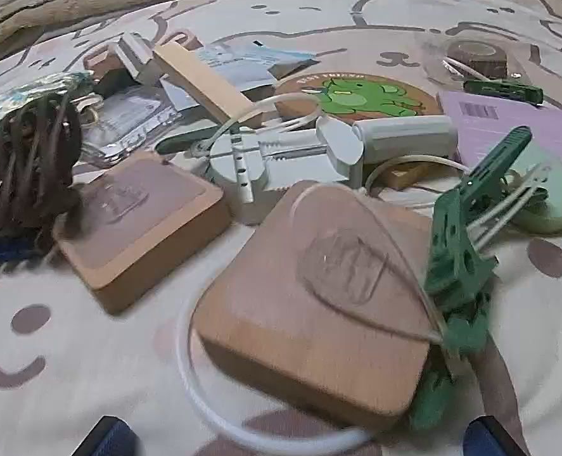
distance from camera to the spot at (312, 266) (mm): 112
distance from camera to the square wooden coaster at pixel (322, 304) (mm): 102
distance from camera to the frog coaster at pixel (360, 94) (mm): 215
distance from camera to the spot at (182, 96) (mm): 233
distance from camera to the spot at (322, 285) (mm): 107
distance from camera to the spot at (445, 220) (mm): 110
